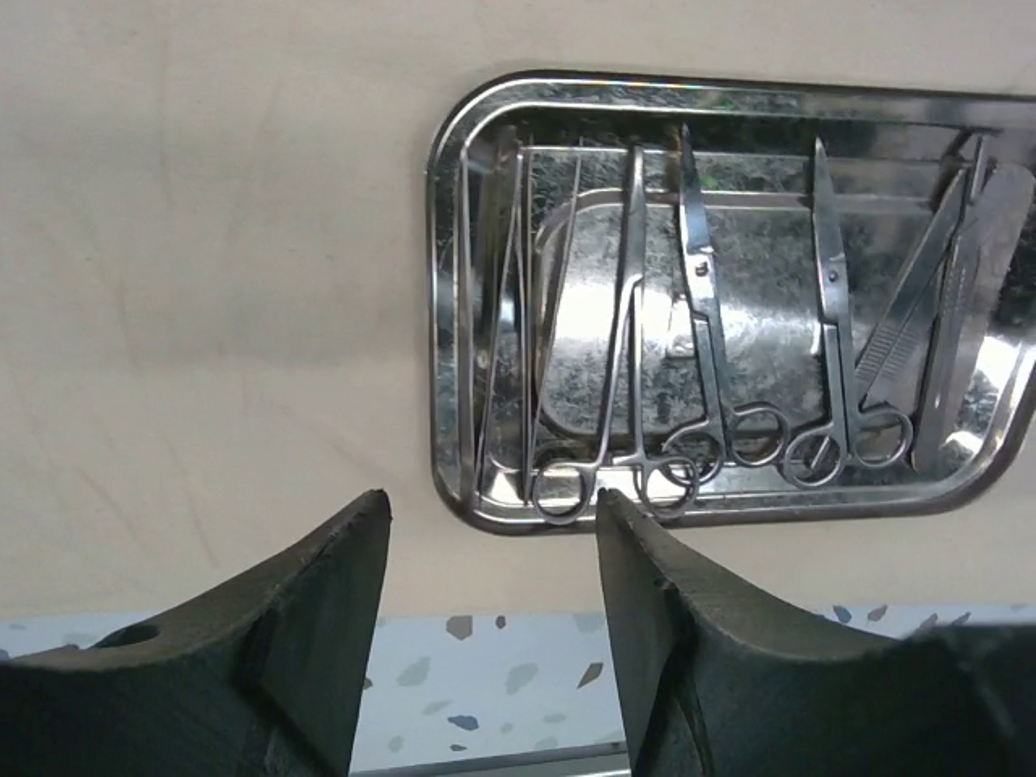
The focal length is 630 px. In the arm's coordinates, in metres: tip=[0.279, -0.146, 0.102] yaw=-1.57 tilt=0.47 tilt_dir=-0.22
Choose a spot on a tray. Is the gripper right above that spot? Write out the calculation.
Tray: at (886, 138)
Where the gripper would land: (476, 369)
Offset right in the image ≈ 0.142 m
Offset up in the image ≈ 0.080 m
Image right, in the arm's axes = (cos(yaw), sin(yaw)) = (cos(-1.57), sin(-1.57)) = (0.001, -1.000)
Image up, in the arm's axes = (-sin(yaw), cos(yaw)) = (1.000, 0.001)
Move = offset right * image right + offset up * image up = 0.142 * (0.001, -1.000) + 0.080 * (1.000, 0.001) = (0.080, -0.142) m
Target = tip + move = (0.279, -0.146) + (0.080, -0.142) = (0.359, -0.288) m
Distance to move = sqrt(0.080^2 + (-0.142)^2) = 0.163 m
Lined up (within 0.02 m)? 0.163 >= 0.02, so no
